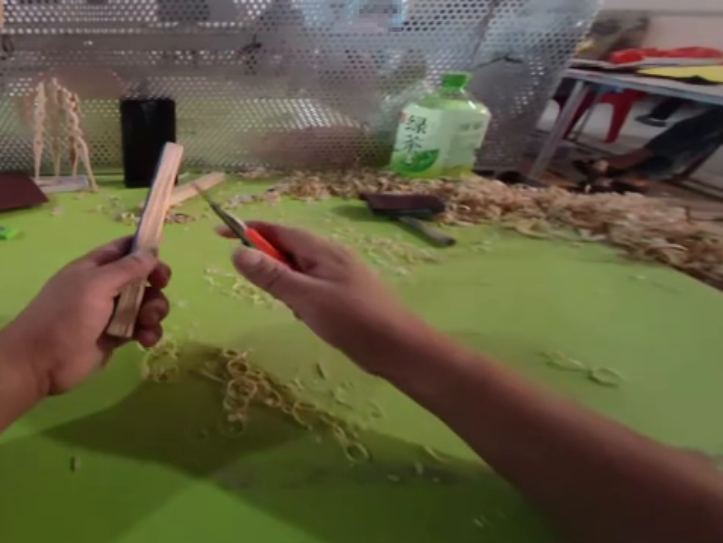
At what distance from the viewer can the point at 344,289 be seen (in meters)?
0.314

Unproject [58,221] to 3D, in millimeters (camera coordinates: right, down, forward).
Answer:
(-338, -60, 517)

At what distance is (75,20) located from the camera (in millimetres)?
3513

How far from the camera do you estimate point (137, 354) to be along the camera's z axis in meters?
0.379

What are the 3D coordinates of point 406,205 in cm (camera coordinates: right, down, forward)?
(5.7, -10.8, 68.9)

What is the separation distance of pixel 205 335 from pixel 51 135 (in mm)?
433

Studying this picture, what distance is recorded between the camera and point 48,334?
24.9 cm

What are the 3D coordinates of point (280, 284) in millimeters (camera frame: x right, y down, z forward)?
(-43, 13, 310)

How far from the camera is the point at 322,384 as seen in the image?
40.8 centimetres

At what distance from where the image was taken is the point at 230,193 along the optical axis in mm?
677

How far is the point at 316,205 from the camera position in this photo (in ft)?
2.266

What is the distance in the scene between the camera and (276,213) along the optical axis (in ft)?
2.157

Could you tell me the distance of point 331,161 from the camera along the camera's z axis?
2.768 ft
